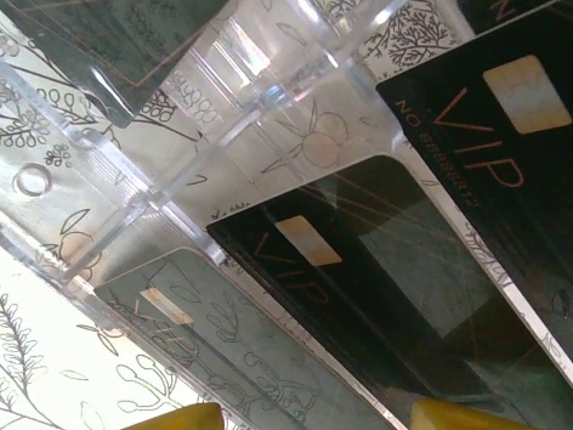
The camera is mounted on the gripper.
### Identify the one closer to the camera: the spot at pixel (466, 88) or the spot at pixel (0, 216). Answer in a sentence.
The spot at pixel (466, 88) is closer to the camera.

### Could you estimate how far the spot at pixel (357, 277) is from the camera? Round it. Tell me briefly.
Depth: 0.08 m.

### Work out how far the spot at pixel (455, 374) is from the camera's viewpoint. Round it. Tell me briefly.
Looks like 0.08 m.

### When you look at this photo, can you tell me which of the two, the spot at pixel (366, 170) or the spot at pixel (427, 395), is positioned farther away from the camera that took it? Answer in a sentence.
That would be the spot at pixel (427, 395).

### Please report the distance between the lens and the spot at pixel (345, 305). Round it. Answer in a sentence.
I'd say 0.08 m.

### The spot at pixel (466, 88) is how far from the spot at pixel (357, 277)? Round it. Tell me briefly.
roughly 0.03 m

